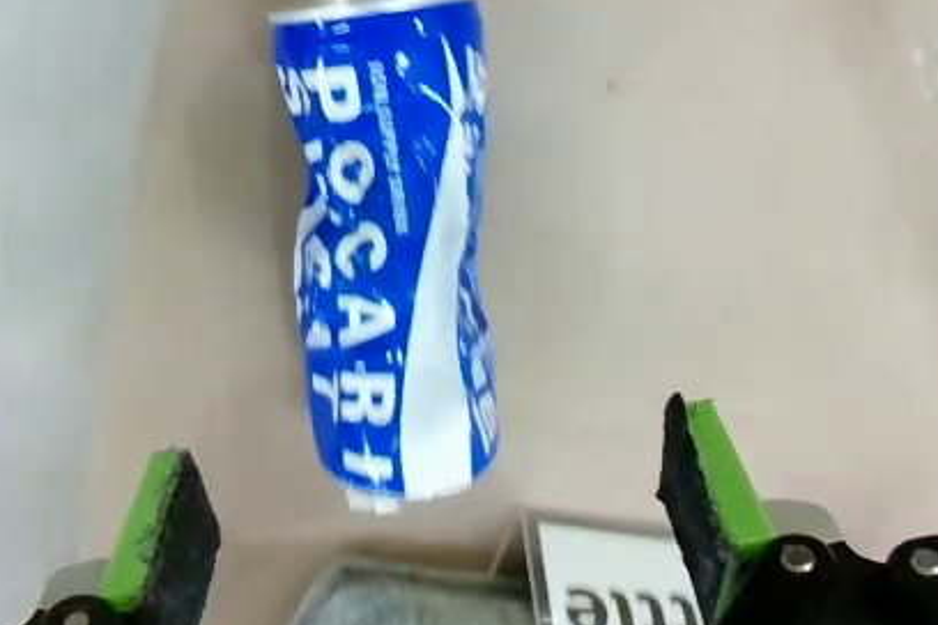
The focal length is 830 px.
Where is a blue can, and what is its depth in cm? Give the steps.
Pixel: (387, 249)
Edge pixels: (294, 259), (477, 241)
Size in the image = √((477 − 294)² + (259 − 241)²) = 184 px
Real size ≈ 4.7 cm
Distance = focal length × real size / size in the image = 830 × 4.7 / 184 = 21.2 cm
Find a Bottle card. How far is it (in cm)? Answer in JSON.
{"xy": [598, 589], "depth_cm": 26.7}
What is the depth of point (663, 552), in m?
0.292
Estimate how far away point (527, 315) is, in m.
0.261
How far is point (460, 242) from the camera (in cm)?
19.8
